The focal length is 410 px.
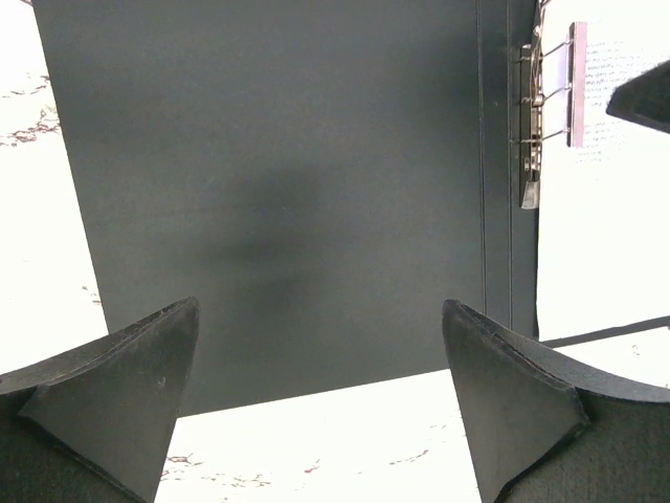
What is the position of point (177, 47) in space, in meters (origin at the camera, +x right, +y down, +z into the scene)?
(-0.085, -0.110, 0.213)

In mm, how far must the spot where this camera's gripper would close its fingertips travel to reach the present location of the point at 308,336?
115

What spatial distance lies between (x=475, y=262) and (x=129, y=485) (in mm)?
227

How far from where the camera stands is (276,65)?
22.4 cm

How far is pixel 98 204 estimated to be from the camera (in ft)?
0.73

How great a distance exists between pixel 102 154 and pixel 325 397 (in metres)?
0.20

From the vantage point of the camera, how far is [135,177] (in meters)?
0.22

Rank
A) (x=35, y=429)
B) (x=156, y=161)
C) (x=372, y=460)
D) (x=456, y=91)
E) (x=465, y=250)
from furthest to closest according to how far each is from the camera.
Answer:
(x=372, y=460), (x=465, y=250), (x=456, y=91), (x=156, y=161), (x=35, y=429)

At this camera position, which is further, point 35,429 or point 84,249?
point 84,249

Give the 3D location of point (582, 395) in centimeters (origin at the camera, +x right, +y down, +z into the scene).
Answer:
(4.0, 2.2, 6.6)

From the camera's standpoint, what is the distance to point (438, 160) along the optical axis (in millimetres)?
251

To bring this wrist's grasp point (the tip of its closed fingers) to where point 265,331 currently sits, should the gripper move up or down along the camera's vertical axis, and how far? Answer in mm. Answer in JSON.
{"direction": "down", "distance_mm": 27}

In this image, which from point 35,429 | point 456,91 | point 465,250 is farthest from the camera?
point 465,250

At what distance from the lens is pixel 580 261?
0.924 ft

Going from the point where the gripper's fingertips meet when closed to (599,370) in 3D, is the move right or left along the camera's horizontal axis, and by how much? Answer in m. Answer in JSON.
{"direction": "right", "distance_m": 0.061}

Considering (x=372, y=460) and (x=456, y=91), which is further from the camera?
(x=372, y=460)

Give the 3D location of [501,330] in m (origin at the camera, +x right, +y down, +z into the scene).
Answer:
(0.044, 0.020, 0.110)

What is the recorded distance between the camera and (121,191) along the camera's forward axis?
0.730 ft

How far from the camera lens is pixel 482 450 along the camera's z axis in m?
0.11

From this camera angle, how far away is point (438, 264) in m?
0.27

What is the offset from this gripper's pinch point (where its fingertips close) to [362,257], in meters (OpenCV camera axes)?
(0.022, -0.018, 0.106)

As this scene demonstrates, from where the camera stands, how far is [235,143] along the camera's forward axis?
22.8cm

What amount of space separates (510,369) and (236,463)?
0.773 feet

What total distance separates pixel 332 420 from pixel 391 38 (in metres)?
0.24

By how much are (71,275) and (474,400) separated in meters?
0.22

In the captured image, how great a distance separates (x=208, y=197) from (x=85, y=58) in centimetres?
9.1
